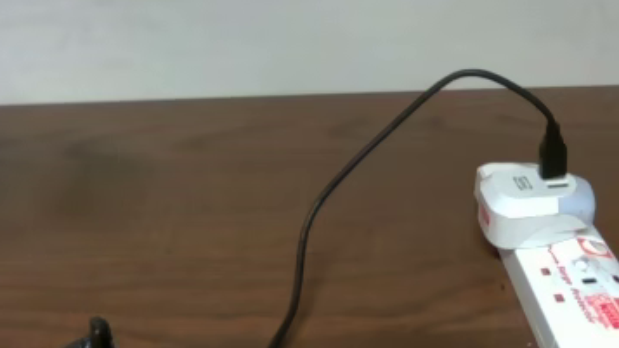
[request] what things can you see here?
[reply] black cable, white adapter, power strip, brown table
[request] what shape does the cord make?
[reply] a long curved arc
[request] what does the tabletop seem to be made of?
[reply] it looks like dark brown wood or a wood-grain laminate.
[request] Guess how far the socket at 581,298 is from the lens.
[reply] Estimated at 29.5cm.
